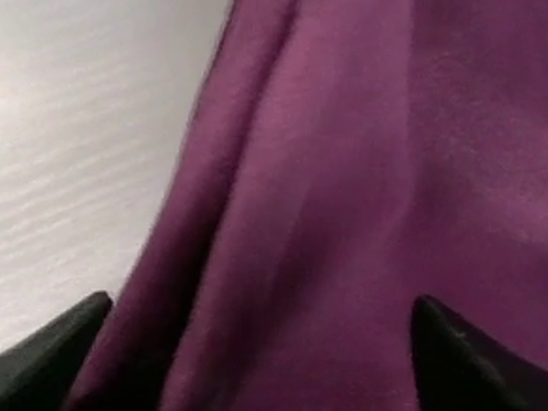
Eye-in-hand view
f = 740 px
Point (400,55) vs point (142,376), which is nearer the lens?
Point (142,376)

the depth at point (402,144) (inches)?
7.2 inches

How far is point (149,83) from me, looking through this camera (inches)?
7.2 inches

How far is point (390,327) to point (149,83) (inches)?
3.3 inches

